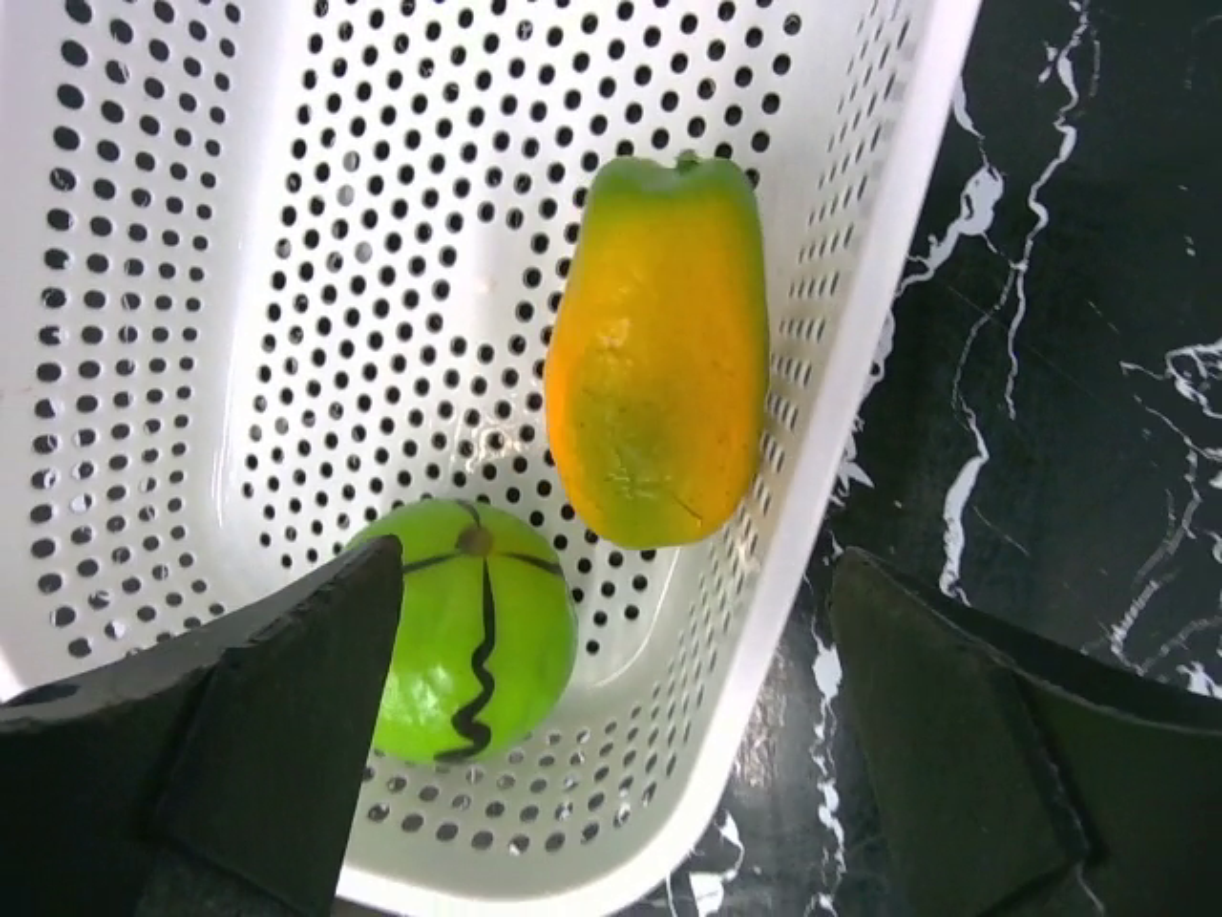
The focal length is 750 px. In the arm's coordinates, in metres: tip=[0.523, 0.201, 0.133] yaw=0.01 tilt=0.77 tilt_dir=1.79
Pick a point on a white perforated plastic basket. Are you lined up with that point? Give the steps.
White perforated plastic basket: at (291, 218)
Going straight down, the gripper lands at: (652, 513)
Error right in the picture ≈ -0.145 m
Error up in the picture ≈ 0.095 m
Picture right, in the arm's axes = (cos(yaw), sin(yaw)) = (cos(0.01), sin(0.01)) = (1.000, 0.010)
Picture up, in the arm's axes = (-sin(yaw), cos(yaw)) = (-0.010, 1.000)
Move = error right · picture right + error up · picture up = -0.145 · (1.000, 0.010) + 0.095 · (-0.010, 1.000) = (-0.146, 0.094) m
Goal = tip + move = (0.523, 0.201) + (-0.146, 0.094) = (0.377, 0.295) m
Distance to move = √((-0.146)² + 0.094²) = 0.174 m
Lined up (within 0.02 m)? 0.174 ≥ 0.02, so no
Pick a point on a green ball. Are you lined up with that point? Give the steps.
Green ball: at (485, 640)
Going straight down, the gripper lands at: (652, 513)
Error right in the picture ≈ -0.045 m
Error up in the picture ≈ -0.037 m
Picture right, in the arm's axes = (cos(yaw), sin(yaw)) = (cos(0.01), sin(0.01)) = (1.000, 0.010)
Picture up, in the arm's axes = (-sin(yaw), cos(yaw)) = (-0.010, 1.000)
Move = error right · picture right + error up · picture up = -0.045 · (1.000, 0.010) + (-0.037) · (-0.010, 1.000) = (-0.045, -0.037) m
Goal = tip + move = (0.523, 0.201) + (-0.045, -0.037) = (0.478, 0.164) m
Distance to move = √((-0.045)² + (-0.037)²) = 0.058 m
Lined up (within 0.02 m)? 0.058 ≥ 0.02, so no
